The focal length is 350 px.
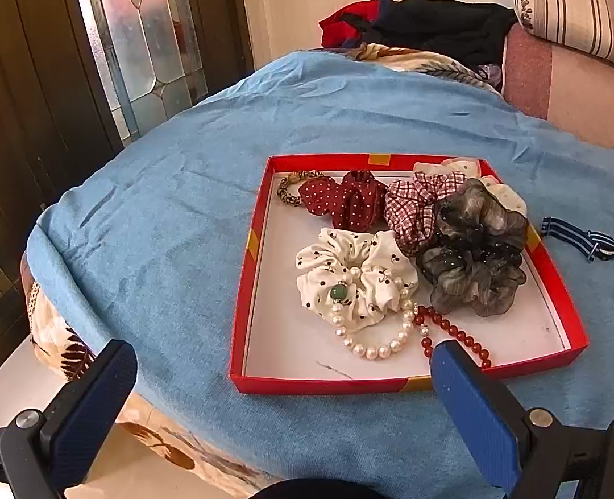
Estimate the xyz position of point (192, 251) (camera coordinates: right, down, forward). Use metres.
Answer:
(-0.111, 0.002, 0.326)

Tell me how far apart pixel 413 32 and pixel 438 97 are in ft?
0.879

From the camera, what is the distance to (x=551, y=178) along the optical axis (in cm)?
39.2

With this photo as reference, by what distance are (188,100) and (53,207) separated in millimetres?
702

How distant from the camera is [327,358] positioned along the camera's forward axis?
9.48 inches

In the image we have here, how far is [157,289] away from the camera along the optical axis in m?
0.298

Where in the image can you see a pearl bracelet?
(376, 345)

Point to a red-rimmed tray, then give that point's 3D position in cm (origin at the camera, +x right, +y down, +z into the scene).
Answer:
(244, 295), at (-4.7, 3.5, 26.4)

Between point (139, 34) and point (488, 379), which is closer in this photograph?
point (488, 379)

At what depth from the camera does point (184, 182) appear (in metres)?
0.414

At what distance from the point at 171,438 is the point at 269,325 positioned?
8.16 inches

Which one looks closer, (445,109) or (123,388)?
(123,388)

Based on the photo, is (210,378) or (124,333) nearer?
(210,378)

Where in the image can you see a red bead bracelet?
(456,335)

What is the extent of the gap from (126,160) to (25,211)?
0.418 meters

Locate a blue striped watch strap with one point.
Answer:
(597, 249)

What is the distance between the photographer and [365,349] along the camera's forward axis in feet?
0.776

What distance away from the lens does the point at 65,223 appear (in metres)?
0.384

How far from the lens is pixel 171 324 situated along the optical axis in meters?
0.274

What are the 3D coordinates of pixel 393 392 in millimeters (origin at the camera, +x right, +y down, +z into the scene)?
(60, 97, 219)

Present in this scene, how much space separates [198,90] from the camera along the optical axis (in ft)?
3.325
